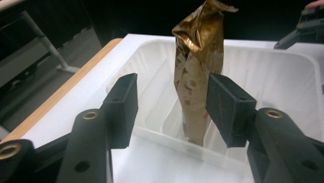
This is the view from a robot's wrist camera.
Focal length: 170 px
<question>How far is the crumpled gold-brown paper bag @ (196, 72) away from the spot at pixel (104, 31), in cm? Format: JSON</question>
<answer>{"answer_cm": 150.7}</answer>
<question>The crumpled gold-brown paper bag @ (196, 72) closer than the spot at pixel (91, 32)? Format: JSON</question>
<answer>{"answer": true}</answer>
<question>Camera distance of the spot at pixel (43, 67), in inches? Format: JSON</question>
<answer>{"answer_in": 78.3}</answer>
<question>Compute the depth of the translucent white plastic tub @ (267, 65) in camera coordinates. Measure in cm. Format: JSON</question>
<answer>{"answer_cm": 22.5}</answer>
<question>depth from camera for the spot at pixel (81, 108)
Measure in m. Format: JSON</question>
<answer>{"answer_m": 0.346}</answer>
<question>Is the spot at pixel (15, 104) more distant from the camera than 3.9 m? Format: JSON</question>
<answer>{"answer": false}</answer>
